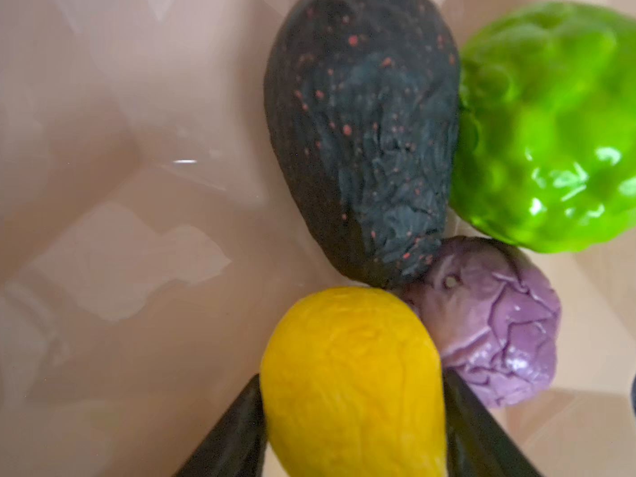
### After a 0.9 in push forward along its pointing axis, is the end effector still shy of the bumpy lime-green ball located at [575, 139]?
Nope.

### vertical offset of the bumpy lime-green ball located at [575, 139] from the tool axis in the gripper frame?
Move the gripper 2.8 in up.

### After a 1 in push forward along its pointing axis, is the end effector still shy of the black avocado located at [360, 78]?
Nope.

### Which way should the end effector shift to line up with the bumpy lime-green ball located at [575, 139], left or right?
Confirmed: right.

